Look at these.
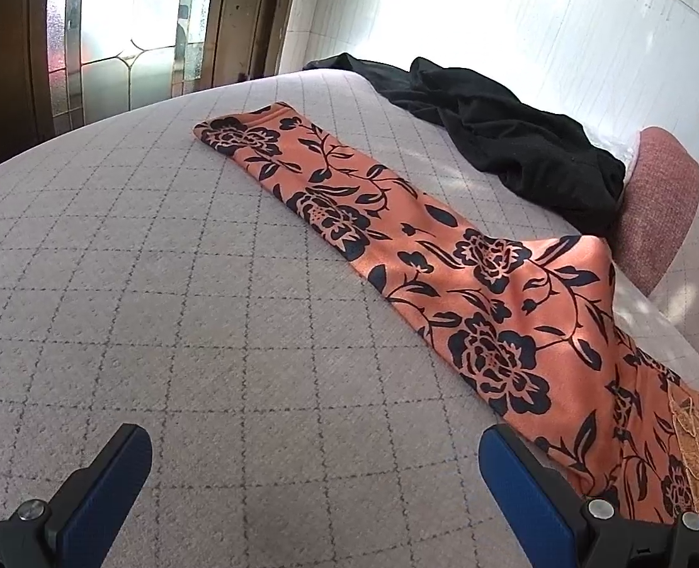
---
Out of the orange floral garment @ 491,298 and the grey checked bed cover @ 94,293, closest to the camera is the grey checked bed cover.
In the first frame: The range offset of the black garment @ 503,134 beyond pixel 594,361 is 227 mm.
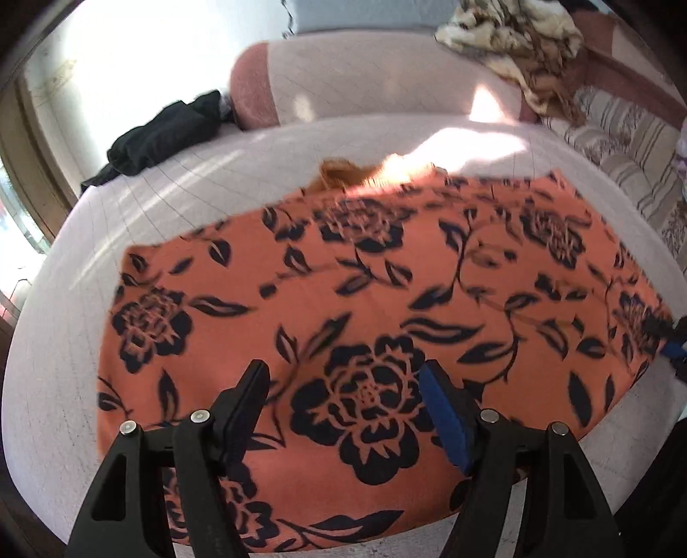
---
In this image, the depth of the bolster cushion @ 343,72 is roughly 401 mm.
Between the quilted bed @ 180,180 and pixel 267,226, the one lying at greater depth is the quilted bed @ 180,180.
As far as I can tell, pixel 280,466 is 98 mm from the camera.
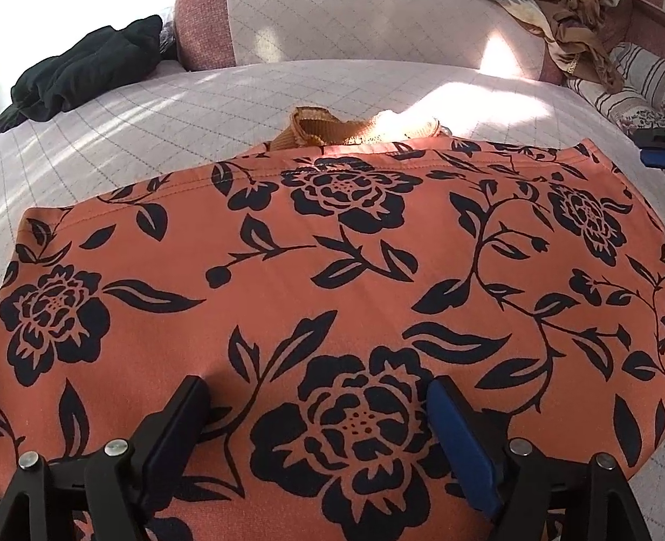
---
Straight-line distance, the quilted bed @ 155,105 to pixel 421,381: 413 mm.
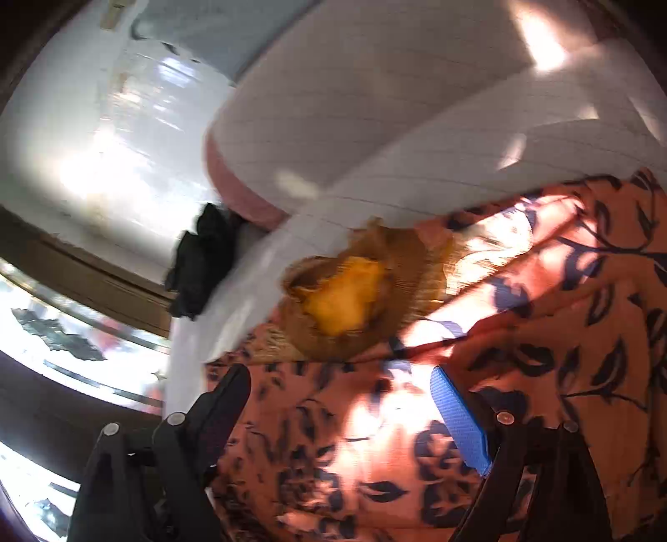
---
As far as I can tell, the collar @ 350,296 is 188 mm from the camera.
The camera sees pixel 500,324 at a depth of 109 mm.
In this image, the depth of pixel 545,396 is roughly 79 mm.
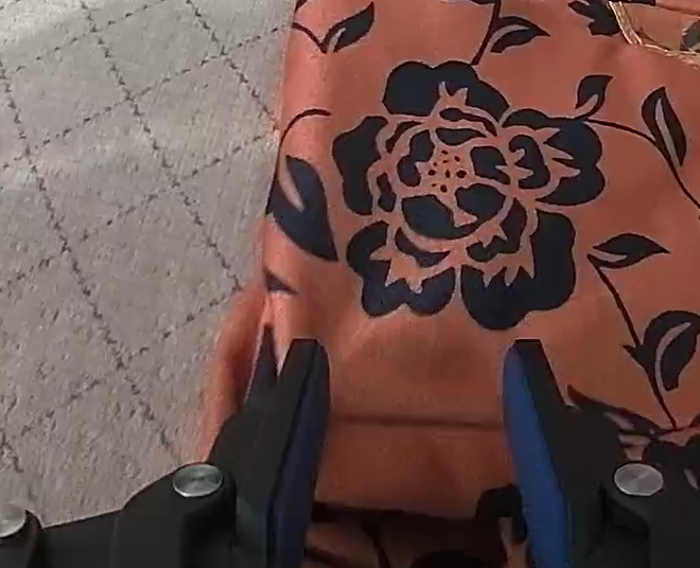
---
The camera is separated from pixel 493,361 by 137 mm.
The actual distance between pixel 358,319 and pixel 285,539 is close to 68 mm.
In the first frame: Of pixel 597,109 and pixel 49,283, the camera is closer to pixel 49,283.
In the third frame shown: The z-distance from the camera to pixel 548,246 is 161 mm.
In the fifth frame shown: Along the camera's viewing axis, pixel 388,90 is 165 mm out.
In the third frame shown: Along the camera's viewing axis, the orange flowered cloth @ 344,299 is 135 mm out.
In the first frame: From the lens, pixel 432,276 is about 260 mm away.
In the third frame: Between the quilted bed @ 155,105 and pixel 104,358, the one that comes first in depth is pixel 104,358.
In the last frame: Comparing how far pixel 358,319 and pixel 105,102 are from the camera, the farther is pixel 105,102.
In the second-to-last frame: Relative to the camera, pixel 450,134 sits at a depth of 191 mm.
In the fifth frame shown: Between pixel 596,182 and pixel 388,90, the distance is 60 mm.
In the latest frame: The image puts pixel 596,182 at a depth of 162 mm.
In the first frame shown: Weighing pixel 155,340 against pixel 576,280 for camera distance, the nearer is pixel 155,340.
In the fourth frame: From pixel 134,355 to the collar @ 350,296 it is 1144 mm.
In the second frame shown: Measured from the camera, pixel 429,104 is 455 mm away.
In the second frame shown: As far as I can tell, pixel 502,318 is 131 mm from the camera.
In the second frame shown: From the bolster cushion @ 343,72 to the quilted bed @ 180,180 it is 385 mm.
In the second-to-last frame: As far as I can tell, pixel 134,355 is 842 mm from the camera.
